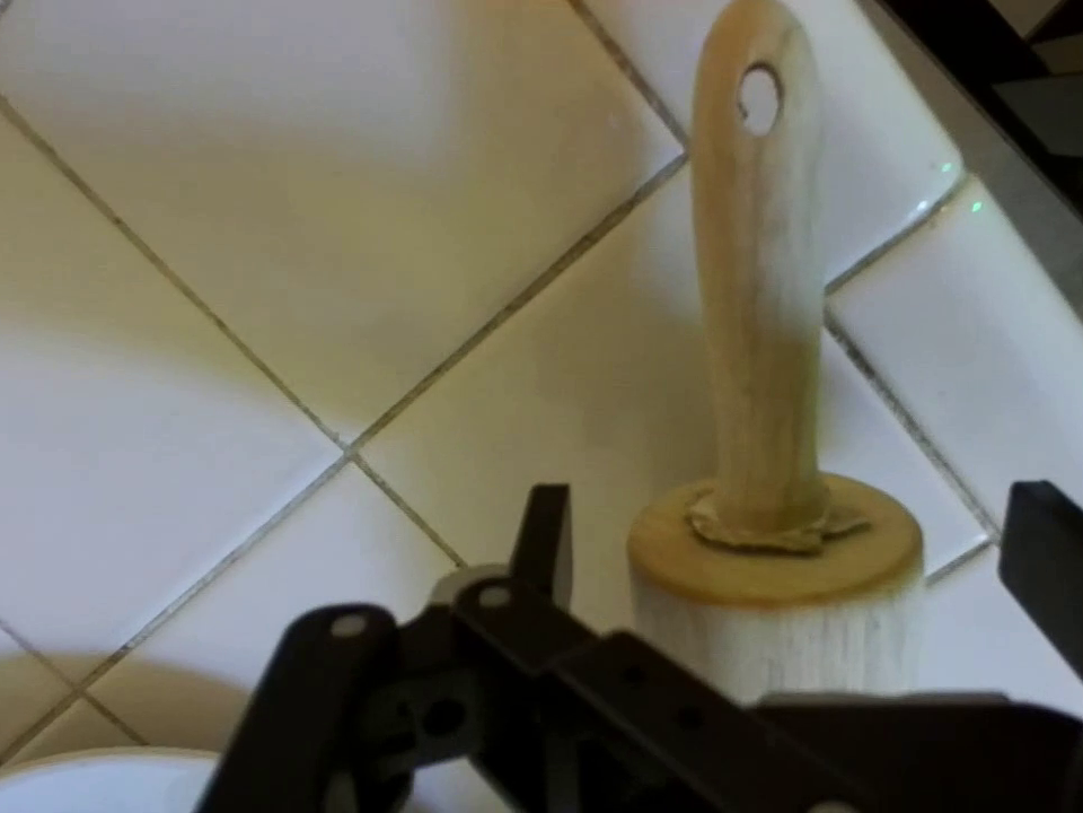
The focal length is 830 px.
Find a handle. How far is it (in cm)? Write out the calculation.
Position in the image: (753, 171)
Edge pixels: (698, 270), (815, 268)
Size in the image = sqrt((815 - 698)^2 + (270 - 268)^2) = 117 px
Actual size ≈ 2.0 cm
Depth = focal length * actual size / size in the image = 830 * 2.0 / 117 = 14.2 cm
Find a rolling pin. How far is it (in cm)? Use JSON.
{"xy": [773, 549], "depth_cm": 14.8}
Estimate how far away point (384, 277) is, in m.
0.184
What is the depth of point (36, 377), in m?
0.199
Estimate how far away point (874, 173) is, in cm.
16.8
